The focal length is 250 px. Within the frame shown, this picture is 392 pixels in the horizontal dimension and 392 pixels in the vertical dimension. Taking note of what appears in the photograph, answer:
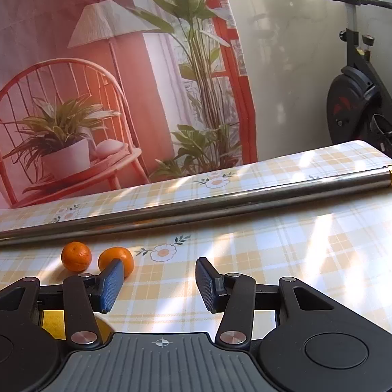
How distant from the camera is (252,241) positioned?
0.276m

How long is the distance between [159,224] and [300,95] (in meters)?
1.261

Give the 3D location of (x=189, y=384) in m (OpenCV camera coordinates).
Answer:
(0.000, 0.038, 0.041)

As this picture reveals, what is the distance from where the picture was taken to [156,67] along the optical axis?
0.692m

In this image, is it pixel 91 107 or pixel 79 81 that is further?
pixel 91 107

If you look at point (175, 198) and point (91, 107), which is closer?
point (175, 198)

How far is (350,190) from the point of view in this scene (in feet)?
0.961

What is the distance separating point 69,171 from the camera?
64.7cm

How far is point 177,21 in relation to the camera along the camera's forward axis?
669mm

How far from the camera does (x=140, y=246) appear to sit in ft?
1.007

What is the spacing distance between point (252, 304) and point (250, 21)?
136.7cm

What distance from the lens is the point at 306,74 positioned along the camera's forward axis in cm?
117.3

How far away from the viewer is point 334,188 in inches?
11.57

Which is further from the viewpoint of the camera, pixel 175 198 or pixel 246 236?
pixel 175 198

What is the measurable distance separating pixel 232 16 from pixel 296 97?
0.642 m

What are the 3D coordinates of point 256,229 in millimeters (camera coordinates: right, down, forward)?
(71, 39, 291)

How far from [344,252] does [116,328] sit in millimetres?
239

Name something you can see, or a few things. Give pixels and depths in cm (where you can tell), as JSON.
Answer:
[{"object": "yellow fruit", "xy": [53, 320]}, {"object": "long metal pole", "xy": [171, 214], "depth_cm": 31.7}, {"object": "counter", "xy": [289, 258], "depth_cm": 24.2}]
